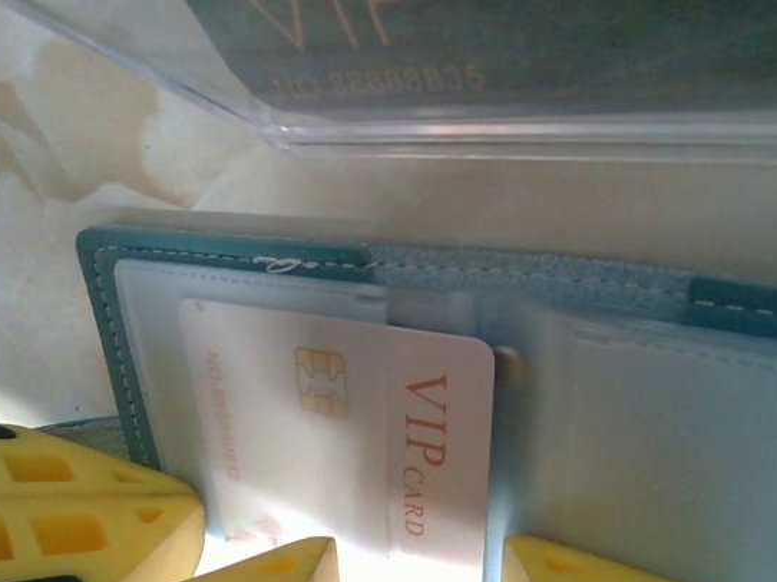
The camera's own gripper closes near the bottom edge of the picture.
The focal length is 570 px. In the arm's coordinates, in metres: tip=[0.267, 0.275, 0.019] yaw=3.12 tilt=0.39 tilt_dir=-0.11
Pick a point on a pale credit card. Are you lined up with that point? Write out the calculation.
Pale credit card: at (346, 429)
Spot straight below the gripper: (425, 555)
Offset right in the image: about -0.013 m
Offset up in the image: about 0.023 m
Image right, in the arm's axes = (cos(yaw), sin(yaw)) = (cos(3.12), sin(3.12)) = (-1.000, 0.022)
Image up, in the arm's axes = (-sin(yaw), cos(yaw)) = (-0.022, -1.000)
Move = offset right * image right + offset up * image up = -0.013 * (-1.000, 0.022) + 0.023 * (-0.022, -1.000) = (0.012, -0.023) m
New position = tip + move = (0.267, 0.275) + (0.012, -0.023) = (0.279, 0.252) m
Distance to move = sqrt(0.012^2 + (-0.023)^2) = 0.026 m
Lined up (within 0.02 m)? 0.026 >= 0.02, so no
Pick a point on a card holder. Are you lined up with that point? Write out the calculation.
Card holder: at (685, 430)
Spot straight below the gripper: (425, 555)
Offset right in the image: about 0.034 m
Offset up in the image: about 0.031 m
Image right, in the arm's axes = (cos(yaw), sin(yaw)) = (cos(3.12), sin(3.12)) = (-1.000, 0.022)
Image up, in the arm's axes = (-sin(yaw), cos(yaw)) = (-0.022, -1.000)
Move = offset right * image right + offset up * image up = 0.034 * (-1.000, 0.022) + 0.031 * (-0.022, -1.000) = (-0.035, -0.030) m
New position = tip + move = (0.267, 0.275) + (-0.035, -0.030) = (0.232, 0.245) m
Distance to move = sqrt((-0.035)^2 + (-0.030)^2) = 0.046 m
Lined up (within 0.02 m)? 0.046 >= 0.02, so no
